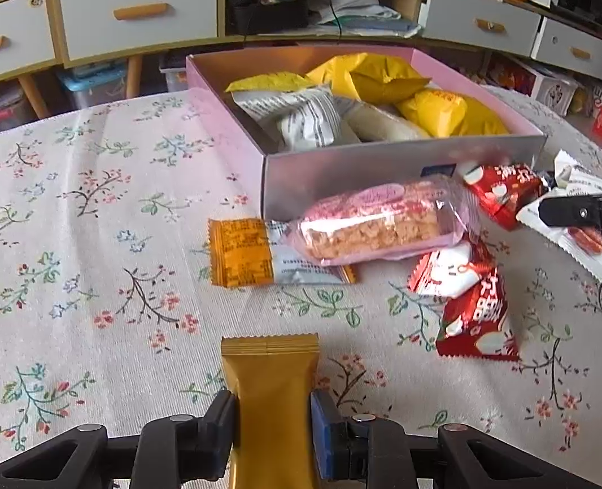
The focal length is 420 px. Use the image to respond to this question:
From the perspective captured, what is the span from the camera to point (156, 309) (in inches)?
7.71

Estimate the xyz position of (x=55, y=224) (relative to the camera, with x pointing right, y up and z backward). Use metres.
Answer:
(-0.154, 0.017, -0.235)

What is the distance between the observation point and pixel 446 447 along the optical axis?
3.25 inches

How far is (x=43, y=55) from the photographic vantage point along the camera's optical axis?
0.767 m

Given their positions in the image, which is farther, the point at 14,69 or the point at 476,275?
the point at 14,69

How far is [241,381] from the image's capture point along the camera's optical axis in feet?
0.434

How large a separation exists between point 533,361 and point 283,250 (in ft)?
0.466

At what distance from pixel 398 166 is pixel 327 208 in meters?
0.066

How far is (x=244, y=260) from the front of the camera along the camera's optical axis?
20.8 centimetres

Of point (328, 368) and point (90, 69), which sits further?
point (90, 69)

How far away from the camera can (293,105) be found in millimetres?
251

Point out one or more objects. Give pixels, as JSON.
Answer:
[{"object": "snack box", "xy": [389, 174]}]

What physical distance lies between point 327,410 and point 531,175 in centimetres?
23.6

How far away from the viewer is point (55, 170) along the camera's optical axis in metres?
0.277

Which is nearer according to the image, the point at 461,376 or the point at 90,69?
the point at 461,376

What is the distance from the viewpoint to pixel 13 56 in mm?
734

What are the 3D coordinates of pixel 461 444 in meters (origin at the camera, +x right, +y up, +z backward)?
(0.037, -0.044, -0.082)

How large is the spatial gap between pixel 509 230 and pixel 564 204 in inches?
3.03
